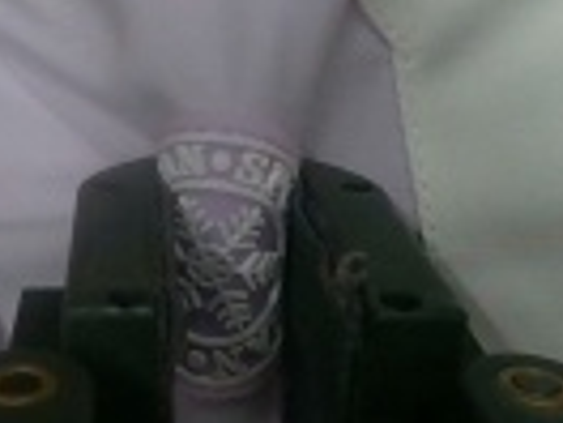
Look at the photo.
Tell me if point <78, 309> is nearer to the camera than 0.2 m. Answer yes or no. yes
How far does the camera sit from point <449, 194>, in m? around 0.172 m
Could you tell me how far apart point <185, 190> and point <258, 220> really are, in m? around 0.010 m
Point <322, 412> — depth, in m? around 0.089 m
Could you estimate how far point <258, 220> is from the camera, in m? around 0.108 m
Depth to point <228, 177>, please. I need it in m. around 0.112 m
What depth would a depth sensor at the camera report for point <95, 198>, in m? around 0.101 m
